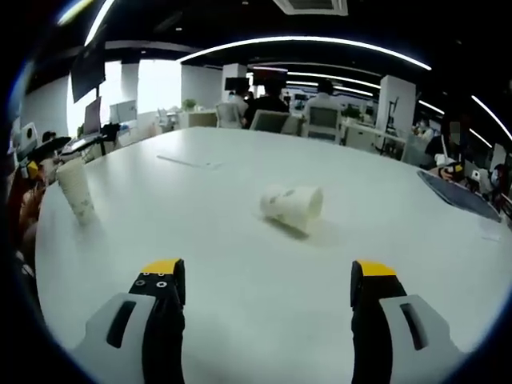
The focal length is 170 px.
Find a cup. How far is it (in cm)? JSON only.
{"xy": [294, 207], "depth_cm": 24.0}
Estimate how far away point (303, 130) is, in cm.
226.0
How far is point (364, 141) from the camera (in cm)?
231.4
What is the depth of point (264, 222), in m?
0.28
